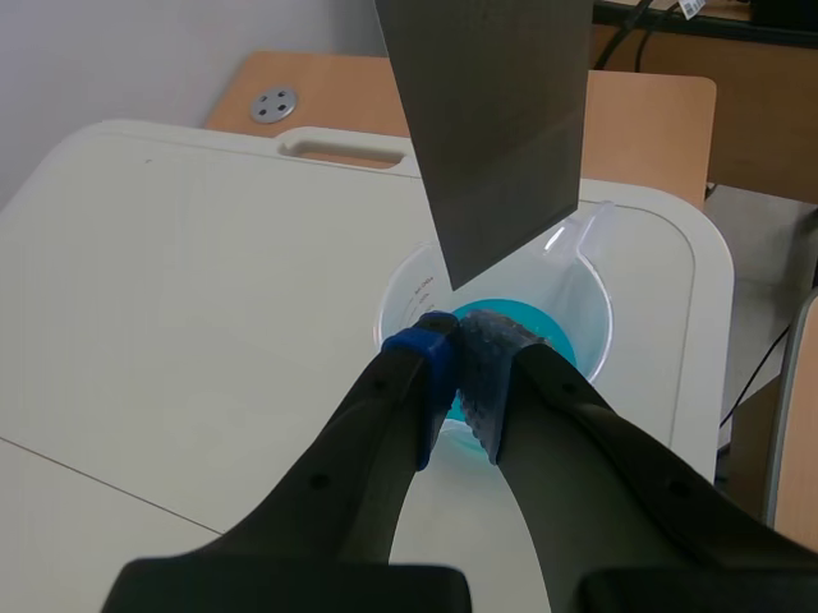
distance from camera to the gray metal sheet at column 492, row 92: 13 cm
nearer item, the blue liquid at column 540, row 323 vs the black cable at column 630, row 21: the blue liquid
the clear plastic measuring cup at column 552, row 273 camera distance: 24 cm
